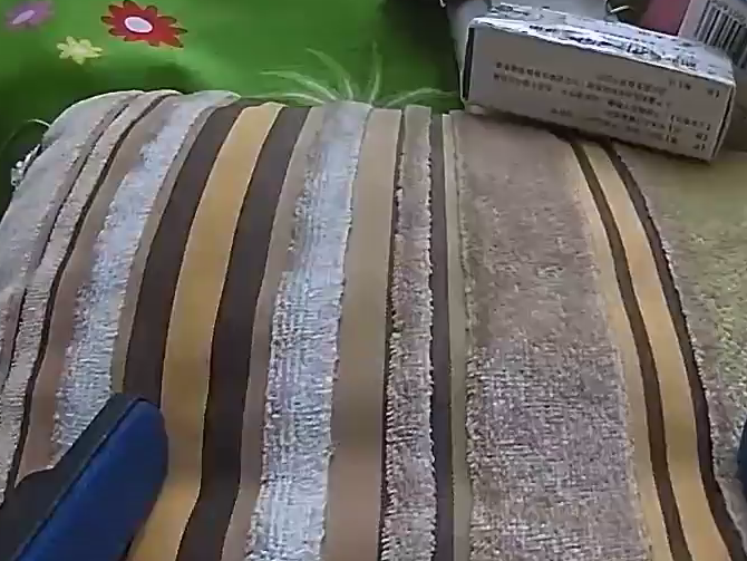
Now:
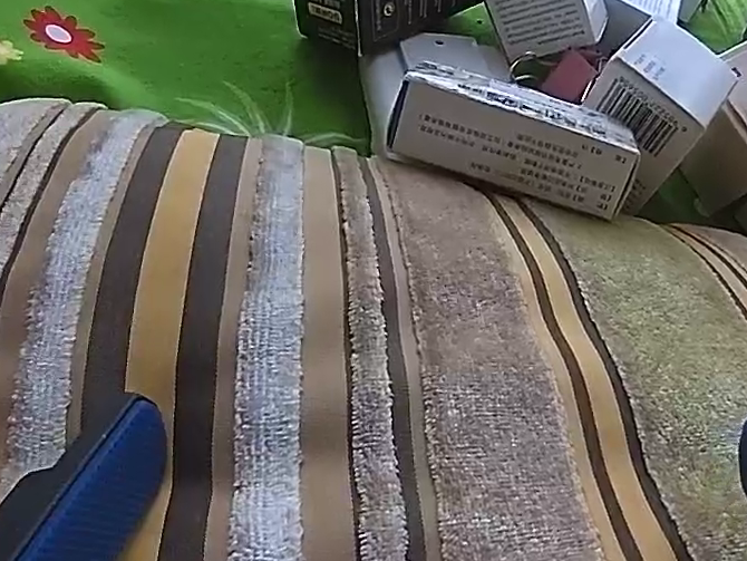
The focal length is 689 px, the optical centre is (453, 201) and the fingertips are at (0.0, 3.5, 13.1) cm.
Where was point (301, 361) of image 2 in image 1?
[337, 345]
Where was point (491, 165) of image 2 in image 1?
[574, 110]
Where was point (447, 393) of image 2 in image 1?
[494, 380]
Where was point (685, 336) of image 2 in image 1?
out of view
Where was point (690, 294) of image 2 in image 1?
out of view
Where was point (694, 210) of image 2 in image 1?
out of view
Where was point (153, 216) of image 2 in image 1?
[199, 202]
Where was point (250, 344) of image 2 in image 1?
[284, 329]
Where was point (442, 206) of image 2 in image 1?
[511, 163]
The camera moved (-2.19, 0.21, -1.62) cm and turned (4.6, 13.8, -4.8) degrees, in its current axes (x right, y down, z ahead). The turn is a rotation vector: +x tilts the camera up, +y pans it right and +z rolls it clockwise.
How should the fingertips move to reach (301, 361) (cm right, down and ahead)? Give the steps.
Same point in image 1: (337, 345)
Lens distortion: small
Corrected for the turn = (337, 345) rotated by (-4.6, -13.8, 4.8) degrees = (135, 399)
Shift in x = 135 - 301 = -166 px
Pixels from centre = 135 - 453 = -318 px
Depth = (focal length * move right - pixels from centre * move ahead) / shift = (689 * (-2.19) - (-318) * (-1.62)) / (-166) = (-1508.91 - 515.16) / (-166) = -2024.07 / (-166) = 12.2 cm
Right of the camera = (x - centre x) * depth / focal length = (301 - 453) * 12.2 / 689 = -2.7 cm
Down from the camera = (y - centre y) * depth / focal length = (361 - 201) * 12.2 / 689 = 2.8 cm
Offset = (right, down, depth) - fingertips = (-2.7, 2.8, 12.2) - (0.0, 3.5, 13.1) = (-2.7, -0.7, -0.9) cm
Is that point where the fingertips would close? maybe
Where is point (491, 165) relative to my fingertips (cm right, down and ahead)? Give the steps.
Same point in image 1: (574, 110)
Lens distortion: small
Corrected for the turn = (574, 110) rotated by (-4.6, -13.8, 4.8) degrees = (411, 170)
Shift in x = 411 - 491 = -80 px
Pixels from centre = 411 - 453 = -42 px
Depth = (focal length * move right - pixels from centre * move ahead) / shift = (689 * (-2.19) - (-42) * (-1.62)) / (-80) = (-1508.91 - 68.04) / (-80) = -1576.95 / (-80) = 19.7 cm
Right of the camera = (x - centre x) * depth / focal length = (491 - 453) * 19.7 / 689 = 1.1 cm
Down from the camera = (y - centre y) * depth / focal length = (165 - 201) * 19.7 / 689 = -1.0 cm
Offset = (right, down, depth) - fingertips = (1.1, -1.0, 19.7) - (0.0, 3.5, 13.1) = (1.1, -4.5, 6.6) cm
Is that point where the fingertips would close? no
